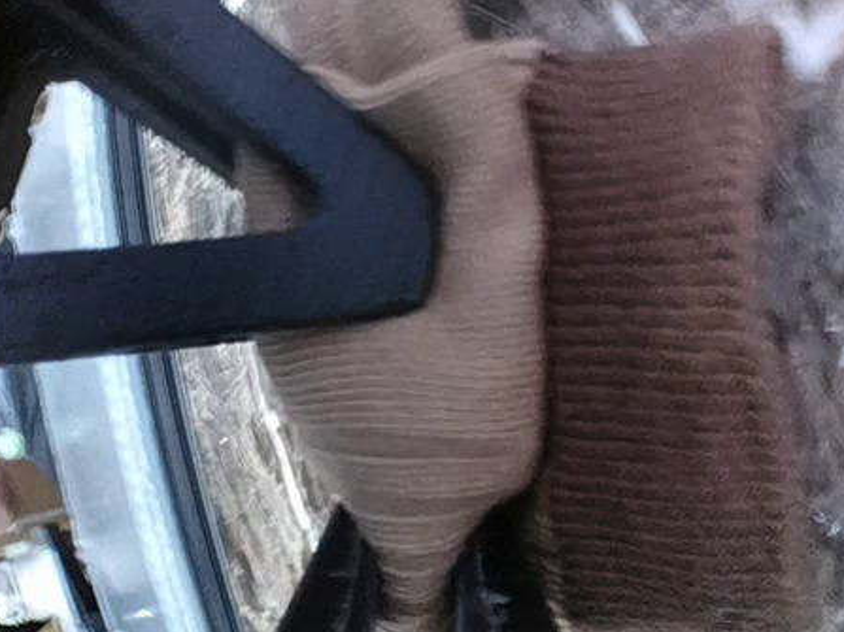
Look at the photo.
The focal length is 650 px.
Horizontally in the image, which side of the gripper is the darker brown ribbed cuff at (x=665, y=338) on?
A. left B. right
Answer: B.
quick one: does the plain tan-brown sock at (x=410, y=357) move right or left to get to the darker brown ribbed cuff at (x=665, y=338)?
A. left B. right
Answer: B.
